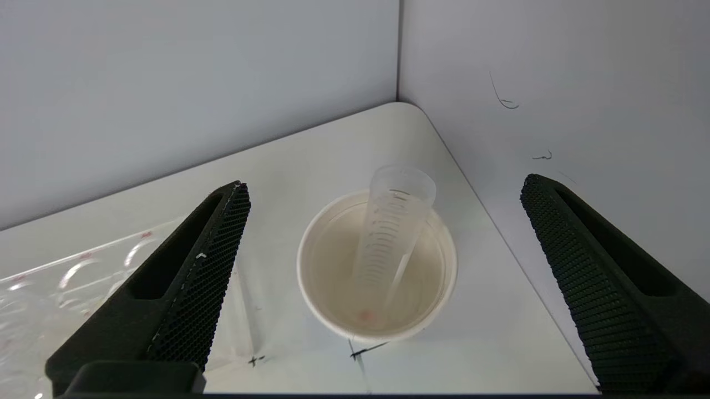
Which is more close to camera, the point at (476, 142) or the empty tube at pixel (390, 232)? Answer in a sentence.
In the comparison between the point at (476, 142) and the empty tube at pixel (390, 232), the closer to the camera is the empty tube at pixel (390, 232).
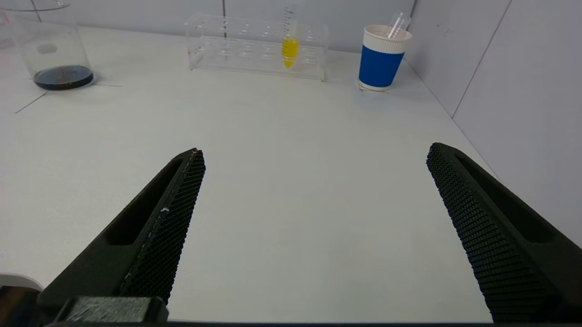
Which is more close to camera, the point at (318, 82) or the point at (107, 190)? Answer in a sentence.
In the comparison between the point at (318, 82) and the point at (107, 190), the closer to the camera is the point at (107, 190).
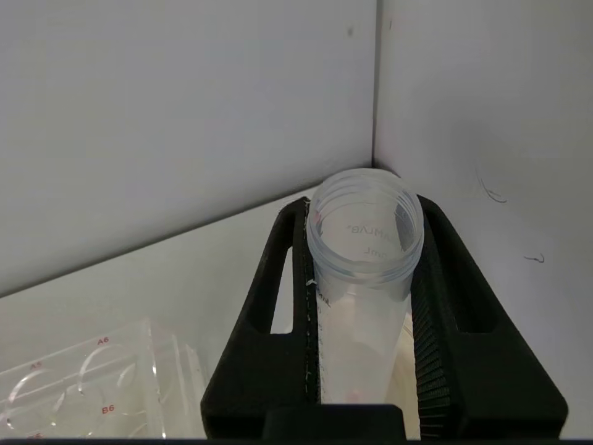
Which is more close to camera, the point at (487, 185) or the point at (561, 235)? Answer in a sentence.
In the comparison between the point at (487, 185) and the point at (561, 235), the closer to the camera is the point at (561, 235).
